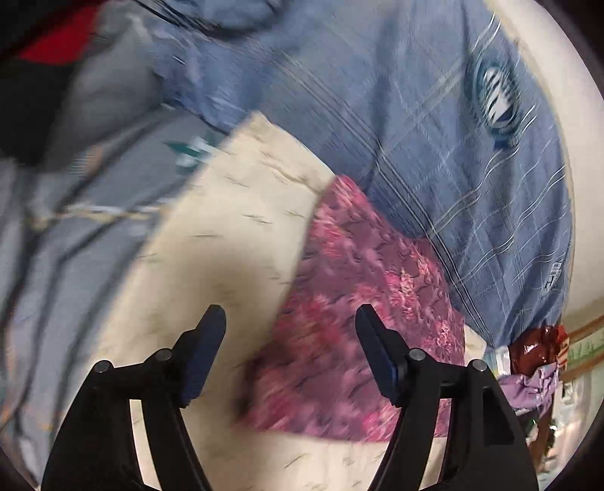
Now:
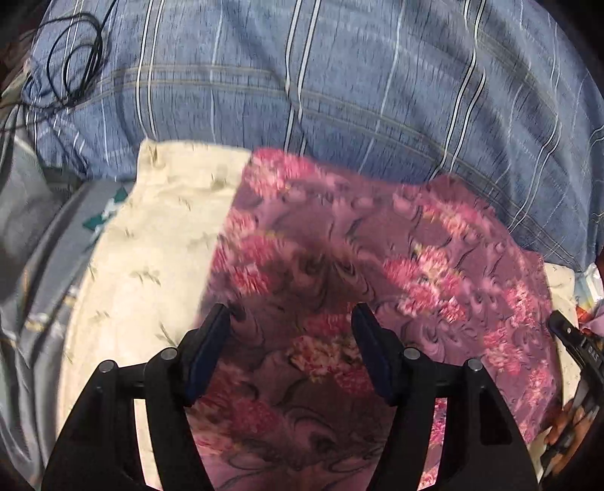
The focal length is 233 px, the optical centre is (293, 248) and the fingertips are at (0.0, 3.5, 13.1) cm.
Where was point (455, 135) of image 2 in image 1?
[442, 221]
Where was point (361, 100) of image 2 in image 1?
[408, 180]
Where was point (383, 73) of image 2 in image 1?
[427, 171]
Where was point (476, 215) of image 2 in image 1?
[434, 269]
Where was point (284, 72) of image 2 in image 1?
[383, 143]
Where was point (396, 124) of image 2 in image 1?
[416, 201]
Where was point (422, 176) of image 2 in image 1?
[413, 235]
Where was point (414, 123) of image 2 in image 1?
[426, 205]
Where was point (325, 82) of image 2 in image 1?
[397, 160]
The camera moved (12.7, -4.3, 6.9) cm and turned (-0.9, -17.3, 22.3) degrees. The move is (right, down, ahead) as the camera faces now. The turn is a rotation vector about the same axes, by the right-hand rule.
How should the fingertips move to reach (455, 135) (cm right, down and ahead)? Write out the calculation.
Match in image 1: (442, 221)
Lens distortion: large, but it mostly cancels out here
With the camera's turn undone = (442, 221) rotated by (0.9, 17.3, -22.3) degrees = (536, 122)
Disparity in x = 536 - 455 = 81 px
Pixels from centre = 536 - 293 = 243 px
Depth = (focal length · move right - pixels from centre · move ahead) / disparity = (233 · 12.7 - 243 · 6.9) / 81 = (2959.1 - 1676.7) / 81 = 1282.4 / 81 = 15.8 cm
Right of the camera ≈ 15.0 cm
Down from the camera ≈ -10.5 cm
Offset = (right, down, depth) - fingertips = (15.0, -10.5, 15.8) - (0.0, 3.5, 13.1) = (15.0, -14.0, 2.7) cm
Would closing now pinch that exact spot? no
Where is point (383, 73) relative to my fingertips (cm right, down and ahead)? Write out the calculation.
Match in image 1: (427, 171)
Lens distortion: too large to triangulate
Estimated depth ≈ 13.9 cm
Right of the camera ≈ 7.3 cm
Down from the camera ≈ -14.3 cm
Offset = (right, down, depth) - fingertips = (7.3, -14.3, 13.9) - (0.0, 3.5, 13.1) = (7.3, -17.8, 0.8) cm
Would closing now pinch that exact spot? no
